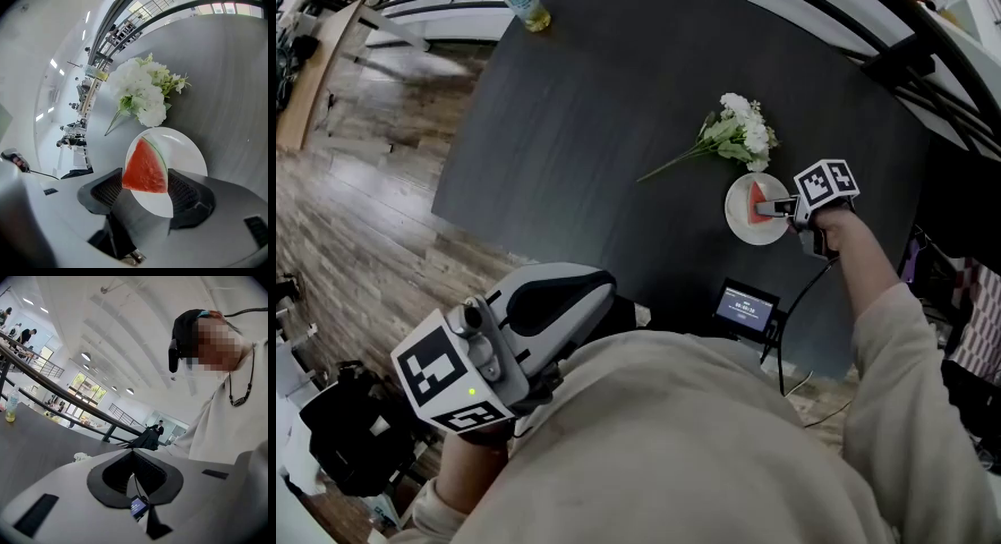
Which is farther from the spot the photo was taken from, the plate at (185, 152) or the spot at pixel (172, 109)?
The spot at pixel (172, 109).
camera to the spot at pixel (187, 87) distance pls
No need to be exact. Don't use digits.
Four inches.
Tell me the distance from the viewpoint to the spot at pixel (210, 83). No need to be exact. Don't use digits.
Three inches.
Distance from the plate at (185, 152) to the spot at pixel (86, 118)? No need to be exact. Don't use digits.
Two hundred sixty-six inches.
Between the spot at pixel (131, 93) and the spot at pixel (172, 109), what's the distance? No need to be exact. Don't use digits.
Three inches.
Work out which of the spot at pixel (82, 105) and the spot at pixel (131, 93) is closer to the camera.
The spot at pixel (131, 93).
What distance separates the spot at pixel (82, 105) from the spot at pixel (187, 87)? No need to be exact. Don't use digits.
One hundred four inches.
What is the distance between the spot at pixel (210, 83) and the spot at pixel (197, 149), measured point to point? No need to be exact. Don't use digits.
Four inches.
